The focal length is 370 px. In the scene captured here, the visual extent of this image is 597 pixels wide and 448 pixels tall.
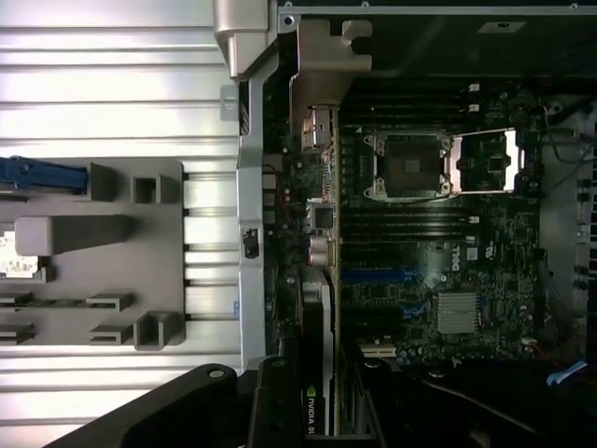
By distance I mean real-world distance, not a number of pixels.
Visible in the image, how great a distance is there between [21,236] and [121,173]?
15.6 cm

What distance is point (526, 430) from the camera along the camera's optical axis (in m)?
0.074

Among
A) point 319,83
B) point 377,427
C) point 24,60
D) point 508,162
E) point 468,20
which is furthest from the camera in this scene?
point 24,60

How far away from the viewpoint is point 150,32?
0.396m

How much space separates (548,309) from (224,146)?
15.78 inches

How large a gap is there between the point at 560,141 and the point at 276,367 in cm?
44.6

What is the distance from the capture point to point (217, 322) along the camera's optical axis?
41.8cm

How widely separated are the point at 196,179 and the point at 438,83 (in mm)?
280

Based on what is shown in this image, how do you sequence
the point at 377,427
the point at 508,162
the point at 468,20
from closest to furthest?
the point at 377,427
the point at 468,20
the point at 508,162

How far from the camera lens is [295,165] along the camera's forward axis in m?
0.389

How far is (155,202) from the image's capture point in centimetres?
39.9

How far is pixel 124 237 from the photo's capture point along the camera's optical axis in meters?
0.404

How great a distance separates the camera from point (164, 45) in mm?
397

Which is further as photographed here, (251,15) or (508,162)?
(508,162)

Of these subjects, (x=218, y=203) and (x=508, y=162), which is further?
(x=218, y=203)

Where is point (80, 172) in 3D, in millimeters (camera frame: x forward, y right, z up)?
(355, -211, 55)

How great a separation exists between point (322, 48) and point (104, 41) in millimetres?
378

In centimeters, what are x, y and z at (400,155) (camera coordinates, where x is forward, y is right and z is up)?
(38.9, 10.9, 7.8)

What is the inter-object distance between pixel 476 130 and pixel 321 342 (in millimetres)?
346

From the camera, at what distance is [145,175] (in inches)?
14.40

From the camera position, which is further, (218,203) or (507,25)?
(218,203)

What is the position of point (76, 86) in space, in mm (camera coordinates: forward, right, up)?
(401, -244, 157)

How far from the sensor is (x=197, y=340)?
0.419 metres
